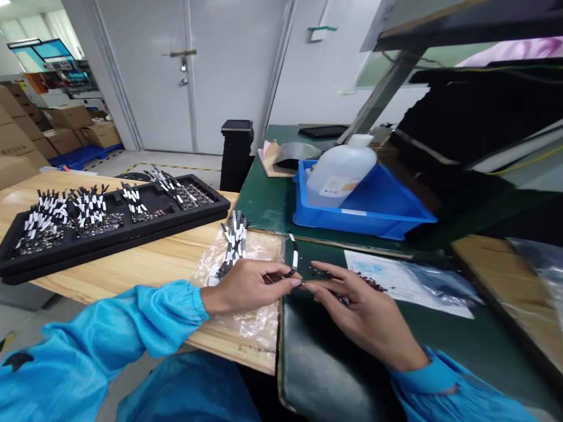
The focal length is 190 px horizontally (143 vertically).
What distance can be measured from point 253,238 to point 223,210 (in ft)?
0.351

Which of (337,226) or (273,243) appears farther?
(337,226)

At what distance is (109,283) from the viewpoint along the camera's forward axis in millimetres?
260

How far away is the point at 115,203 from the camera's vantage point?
0.362 metres

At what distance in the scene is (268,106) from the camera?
6.225 feet

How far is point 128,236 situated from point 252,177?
476mm

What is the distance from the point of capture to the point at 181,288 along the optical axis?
0.244m

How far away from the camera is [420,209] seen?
1.639 ft

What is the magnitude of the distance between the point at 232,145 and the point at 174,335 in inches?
43.86

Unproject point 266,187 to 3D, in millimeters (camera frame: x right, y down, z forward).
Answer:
(-46, -100, 628)

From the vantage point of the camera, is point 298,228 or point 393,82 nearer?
point 298,228

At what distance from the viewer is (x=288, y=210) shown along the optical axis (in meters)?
0.537

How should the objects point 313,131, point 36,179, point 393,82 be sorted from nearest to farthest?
point 36,179
point 393,82
point 313,131

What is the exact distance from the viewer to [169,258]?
1.121ft

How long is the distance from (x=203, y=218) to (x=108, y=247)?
229 millimetres

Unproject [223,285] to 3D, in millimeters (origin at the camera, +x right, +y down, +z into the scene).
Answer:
(-77, 144, 267)

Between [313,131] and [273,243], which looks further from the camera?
[313,131]

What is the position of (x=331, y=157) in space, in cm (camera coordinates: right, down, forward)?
(9.4, -14.9, 47.0)

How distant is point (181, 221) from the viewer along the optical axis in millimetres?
372

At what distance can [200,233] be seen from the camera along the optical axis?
415 millimetres

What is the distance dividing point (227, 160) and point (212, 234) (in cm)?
86.4

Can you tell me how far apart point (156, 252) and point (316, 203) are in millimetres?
410

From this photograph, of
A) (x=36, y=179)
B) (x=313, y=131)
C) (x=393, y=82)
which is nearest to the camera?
(x=36, y=179)
